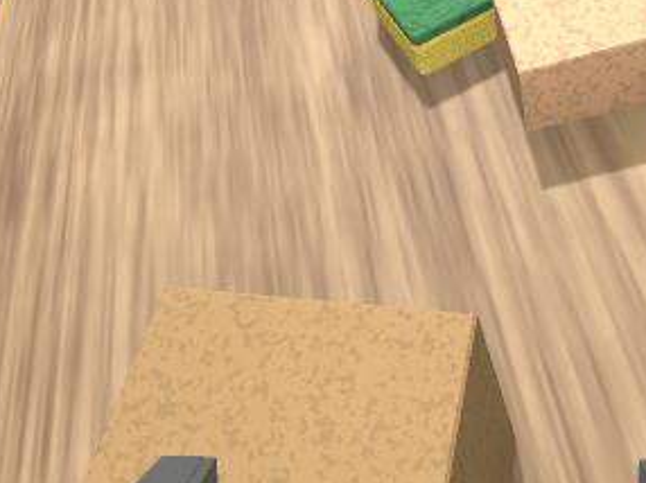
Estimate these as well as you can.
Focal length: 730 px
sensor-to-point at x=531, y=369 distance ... 24.3 centimetres
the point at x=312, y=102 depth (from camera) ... 34.4 centimetres
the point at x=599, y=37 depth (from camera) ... 26.5 centimetres
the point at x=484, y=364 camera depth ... 16.9 centimetres
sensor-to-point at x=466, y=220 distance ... 28.3 centimetres
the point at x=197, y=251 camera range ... 31.7 centimetres
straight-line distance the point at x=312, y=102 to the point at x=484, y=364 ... 20.3 centimetres
